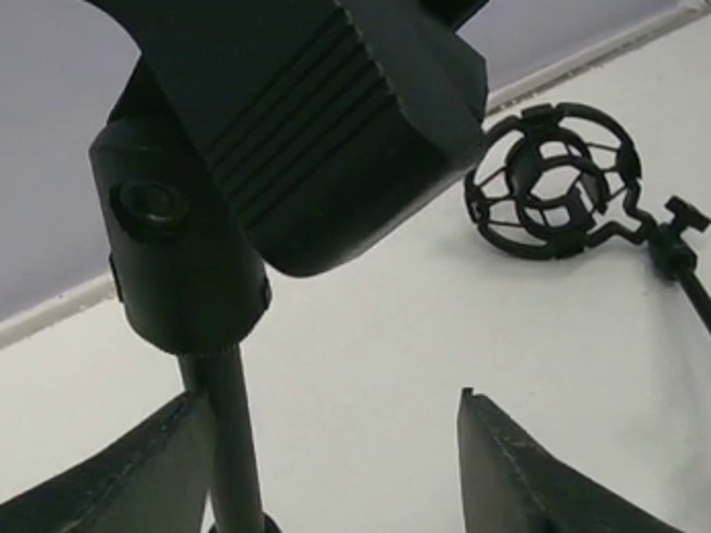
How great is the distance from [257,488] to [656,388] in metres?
0.30

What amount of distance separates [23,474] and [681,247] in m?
0.37

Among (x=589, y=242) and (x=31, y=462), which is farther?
(x=589, y=242)

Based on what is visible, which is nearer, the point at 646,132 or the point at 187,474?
the point at 187,474

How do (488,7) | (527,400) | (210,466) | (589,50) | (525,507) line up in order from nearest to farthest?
1. (525,507)
2. (210,466)
3. (527,400)
4. (488,7)
5. (589,50)

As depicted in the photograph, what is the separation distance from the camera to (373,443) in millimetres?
392

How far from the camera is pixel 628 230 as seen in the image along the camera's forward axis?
478 mm

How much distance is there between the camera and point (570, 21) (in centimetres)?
63.1

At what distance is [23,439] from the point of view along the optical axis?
388mm

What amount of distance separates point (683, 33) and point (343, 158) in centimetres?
65.1

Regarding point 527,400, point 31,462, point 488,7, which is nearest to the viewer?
point 31,462

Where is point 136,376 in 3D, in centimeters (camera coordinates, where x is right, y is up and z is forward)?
(-11.4, -5.7, 41.7)

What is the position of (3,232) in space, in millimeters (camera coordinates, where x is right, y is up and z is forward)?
(-180, 17, 414)

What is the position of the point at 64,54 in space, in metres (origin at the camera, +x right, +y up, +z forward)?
(-0.134, 0.098, 0.378)

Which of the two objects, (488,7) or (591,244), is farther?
(488,7)

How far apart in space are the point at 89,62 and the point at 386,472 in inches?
9.50

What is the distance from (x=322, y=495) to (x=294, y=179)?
285mm

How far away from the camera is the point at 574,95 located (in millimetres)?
606

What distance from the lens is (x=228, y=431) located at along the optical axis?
0.538 ft

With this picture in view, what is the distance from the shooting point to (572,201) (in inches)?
18.48

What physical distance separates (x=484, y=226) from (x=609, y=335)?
94mm

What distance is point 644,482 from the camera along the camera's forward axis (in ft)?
1.24

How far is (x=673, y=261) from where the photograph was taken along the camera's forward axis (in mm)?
456
